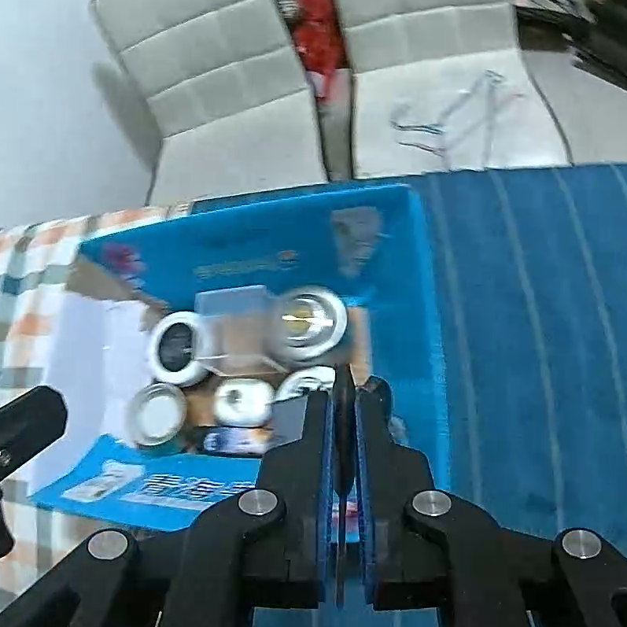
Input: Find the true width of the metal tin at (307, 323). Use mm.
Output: Approximately 61 millimeters.
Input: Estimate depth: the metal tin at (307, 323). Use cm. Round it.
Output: Approximately 39 centimeters.
